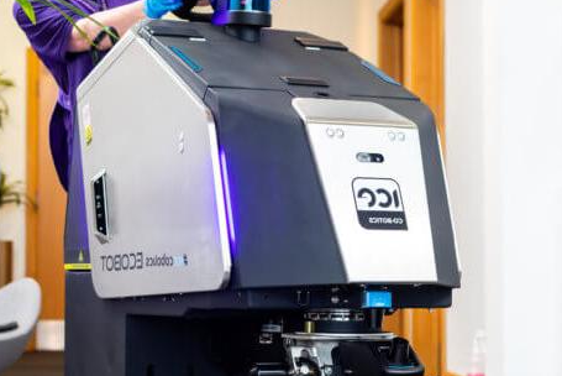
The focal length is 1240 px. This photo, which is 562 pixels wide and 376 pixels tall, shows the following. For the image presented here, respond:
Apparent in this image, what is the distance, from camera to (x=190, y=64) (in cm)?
202

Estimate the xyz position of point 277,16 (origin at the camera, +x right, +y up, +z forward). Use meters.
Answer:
(-0.03, 1.11, 8.06)

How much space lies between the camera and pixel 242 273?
1.82m

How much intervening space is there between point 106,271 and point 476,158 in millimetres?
2215

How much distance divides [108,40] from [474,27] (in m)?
1.92

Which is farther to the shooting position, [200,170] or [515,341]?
[515,341]

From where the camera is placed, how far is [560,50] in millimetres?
3779

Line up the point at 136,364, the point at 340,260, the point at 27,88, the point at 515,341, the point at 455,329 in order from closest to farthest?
1. the point at 340,260
2. the point at 136,364
3. the point at 515,341
4. the point at 455,329
5. the point at 27,88

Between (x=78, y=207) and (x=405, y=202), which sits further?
(x=78, y=207)

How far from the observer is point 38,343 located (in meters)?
8.15

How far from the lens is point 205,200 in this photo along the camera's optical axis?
75.1 inches

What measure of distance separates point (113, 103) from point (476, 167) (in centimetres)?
226

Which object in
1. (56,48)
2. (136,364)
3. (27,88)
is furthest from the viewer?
(27,88)

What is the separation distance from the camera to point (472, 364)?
13.1ft

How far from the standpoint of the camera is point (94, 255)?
2.43 meters

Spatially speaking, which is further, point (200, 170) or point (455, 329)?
point (455, 329)

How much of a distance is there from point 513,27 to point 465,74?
2.64ft

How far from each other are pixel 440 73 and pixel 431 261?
11.9 feet

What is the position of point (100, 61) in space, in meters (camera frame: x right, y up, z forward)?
(-0.38, 0.27, 2.61)

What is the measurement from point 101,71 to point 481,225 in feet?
6.97

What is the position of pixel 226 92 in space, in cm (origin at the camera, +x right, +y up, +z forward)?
(-8, 15, 193)

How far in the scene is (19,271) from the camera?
26.4 feet

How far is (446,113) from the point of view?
16.2 feet
